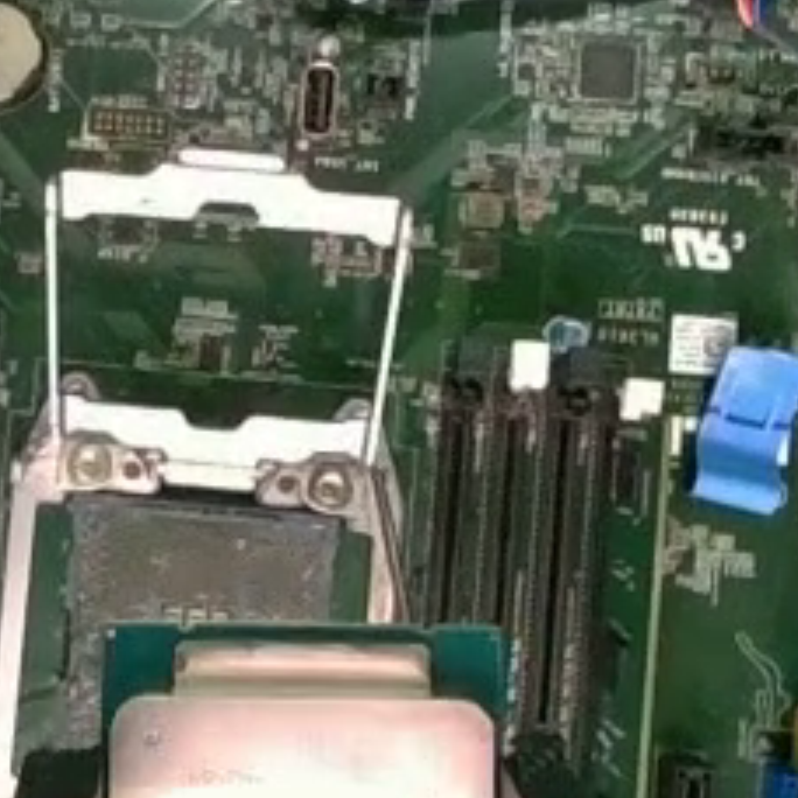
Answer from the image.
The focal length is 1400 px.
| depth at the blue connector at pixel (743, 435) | 11 in |
